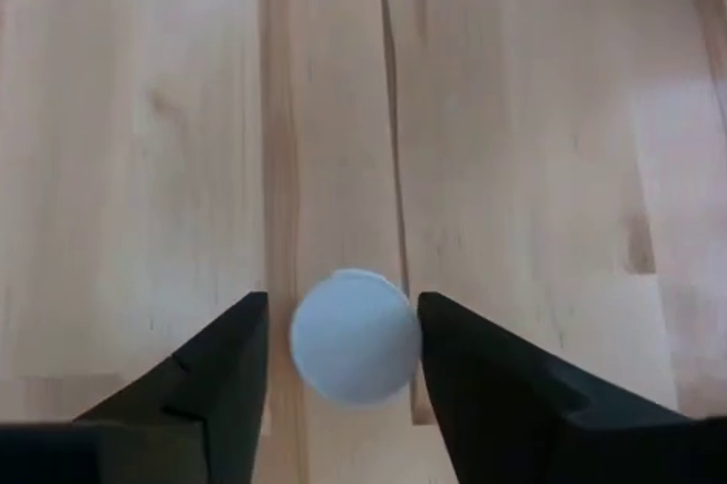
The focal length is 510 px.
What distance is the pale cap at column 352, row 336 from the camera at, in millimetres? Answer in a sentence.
The z-distance from the camera to the pale cap at column 352, row 336 is 102 mm.
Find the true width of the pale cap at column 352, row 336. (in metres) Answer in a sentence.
The width across the pale cap at column 352, row 336 works out to 0.026 m.
